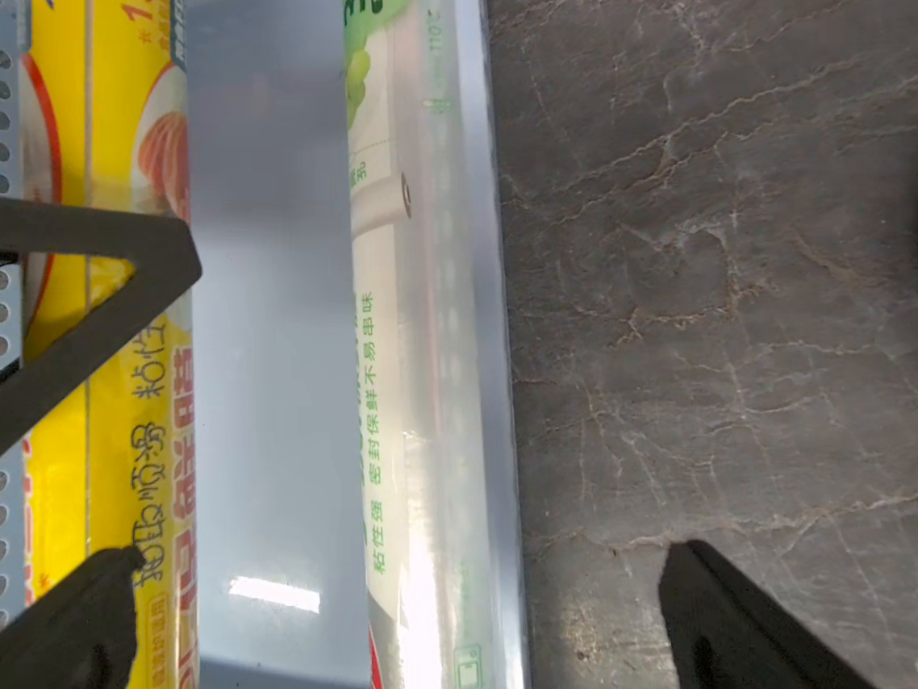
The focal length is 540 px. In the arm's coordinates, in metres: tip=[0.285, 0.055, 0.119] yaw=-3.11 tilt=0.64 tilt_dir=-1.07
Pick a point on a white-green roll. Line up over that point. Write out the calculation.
White-green roll: at (395, 315)
Going straight down, the gripper lands at: (474, 488)
Error right in the image: about -0.024 m
Error up in the image: about 0.048 m
Image right, in the arm's axes = (cos(yaw), sin(yaw)) = (cos(-3.11), sin(-3.11)) = (-1.000, -0.032)
Image up, in the arm's axes = (-sin(yaw), cos(yaw)) = (0.032, -1.000)
Move = error right * image right + error up * image up = -0.024 * (-1.000, -0.032) + 0.048 * (0.032, -1.000) = (0.026, -0.047) m
New position = tip + move = (0.285, 0.055) + (0.026, -0.047) = (0.311, 0.008) m
Distance to move = sqrt(0.026^2 + (-0.047)^2) = 0.054 m
Lined up before moving (within 0.02 m)? 0.054 >= 0.02, so no
